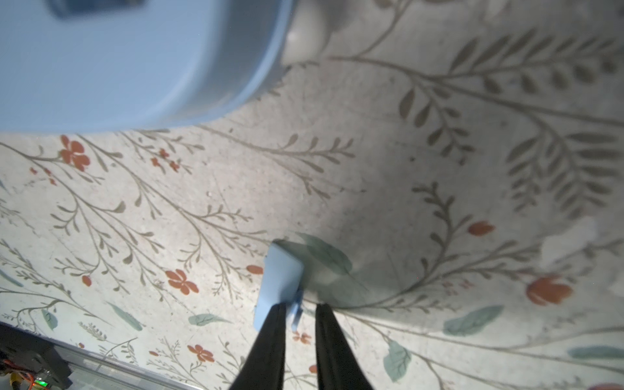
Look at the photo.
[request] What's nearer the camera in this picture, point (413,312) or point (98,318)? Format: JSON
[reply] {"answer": "point (413,312)"}
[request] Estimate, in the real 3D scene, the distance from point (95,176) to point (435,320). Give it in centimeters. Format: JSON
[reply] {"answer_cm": 16.2}
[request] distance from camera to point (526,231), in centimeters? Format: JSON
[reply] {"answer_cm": 6.8}
